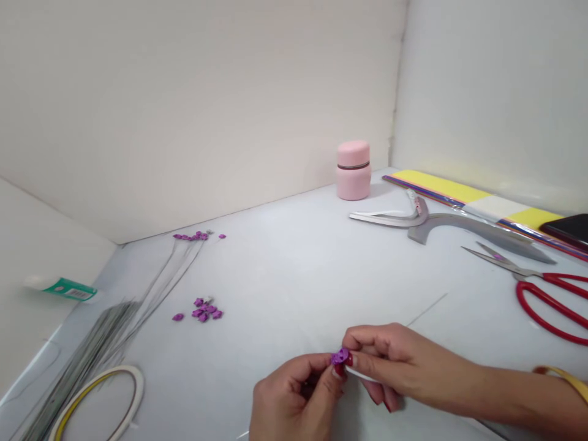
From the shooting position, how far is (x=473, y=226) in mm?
344

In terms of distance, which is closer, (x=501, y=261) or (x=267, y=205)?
(x=501, y=261)

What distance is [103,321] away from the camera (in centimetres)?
29.6

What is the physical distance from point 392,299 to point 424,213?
23.2 cm

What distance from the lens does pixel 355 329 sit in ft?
0.63

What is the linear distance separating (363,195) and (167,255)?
1.586ft

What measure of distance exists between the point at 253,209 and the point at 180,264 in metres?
0.25

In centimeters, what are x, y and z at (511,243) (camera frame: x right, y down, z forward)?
(33.9, 4.8, 30.5)

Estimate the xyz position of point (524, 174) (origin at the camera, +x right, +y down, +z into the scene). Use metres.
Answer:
(0.422, -0.112, 0.359)

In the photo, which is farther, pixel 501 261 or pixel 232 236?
pixel 232 236

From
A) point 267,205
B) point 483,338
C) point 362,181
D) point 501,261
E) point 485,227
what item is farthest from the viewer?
point 267,205

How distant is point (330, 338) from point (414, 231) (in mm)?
266

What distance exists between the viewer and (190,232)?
0.47m

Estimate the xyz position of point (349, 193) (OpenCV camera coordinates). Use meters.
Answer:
(0.132, -0.087, 0.462)

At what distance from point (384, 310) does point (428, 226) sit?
218 mm

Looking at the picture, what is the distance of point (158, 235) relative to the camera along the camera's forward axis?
0.49 metres

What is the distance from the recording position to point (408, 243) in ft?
1.10

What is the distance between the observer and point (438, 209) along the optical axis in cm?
38.0

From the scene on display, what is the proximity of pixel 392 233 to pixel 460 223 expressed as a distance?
12.1cm

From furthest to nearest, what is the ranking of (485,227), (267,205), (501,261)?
1. (267,205)
2. (485,227)
3. (501,261)

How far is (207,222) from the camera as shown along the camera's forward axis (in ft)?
1.64

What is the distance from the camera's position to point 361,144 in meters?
0.38

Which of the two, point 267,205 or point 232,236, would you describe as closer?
point 232,236
